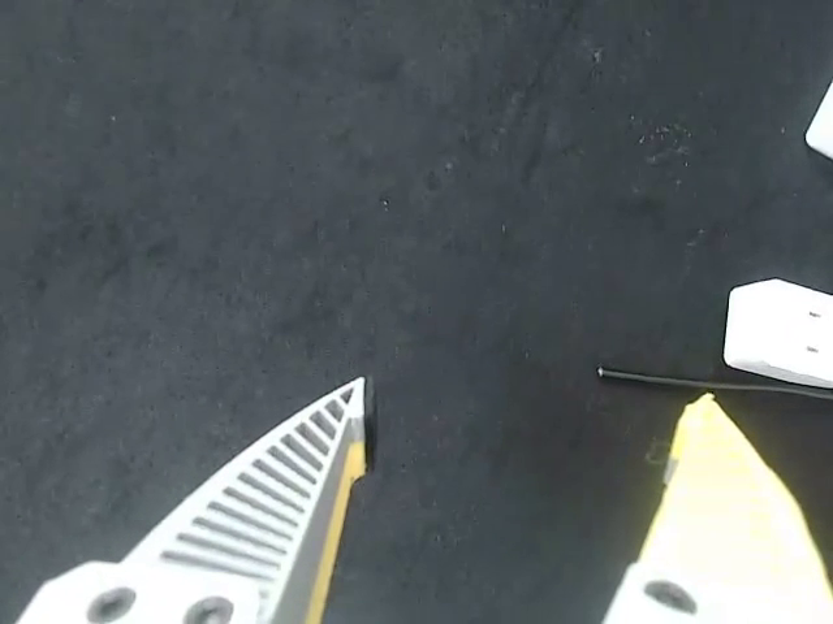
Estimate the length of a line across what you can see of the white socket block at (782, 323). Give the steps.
Actual size: about 3.3 cm
Opposite edges: (777, 378), (787, 283)
Apparent size = sqrt((787 - 777)^2 + (378 - 283)^2) = 96 px
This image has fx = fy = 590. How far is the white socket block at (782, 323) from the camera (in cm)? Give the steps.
Distance from the camera = focal length * actual size / apparent size = 590 * 3.3 / 96 = 20.3 cm
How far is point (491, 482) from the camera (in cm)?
21.4
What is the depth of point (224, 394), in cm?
21.6
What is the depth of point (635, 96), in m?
0.23
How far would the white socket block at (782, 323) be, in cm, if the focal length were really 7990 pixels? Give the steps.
Distance from the camera = focal length * actual size / apparent size = 7990 * 3.3 / 96 = 274.7 cm
